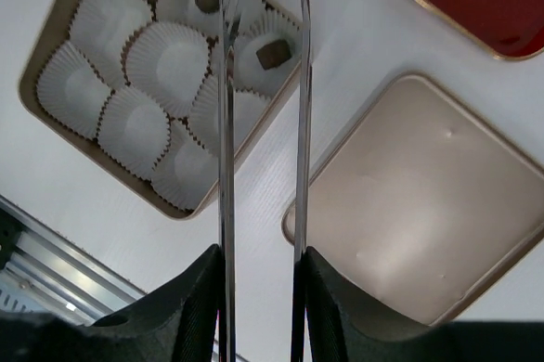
After spinning the image half a turn, is the paper cup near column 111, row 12 on the left-hand side?
(A) yes
(B) no
(B)
After exchanging the two side halves of this picture, would the right half contain the part of the red tray near column 515, row 19?
(A) yes
(B) no
(B)
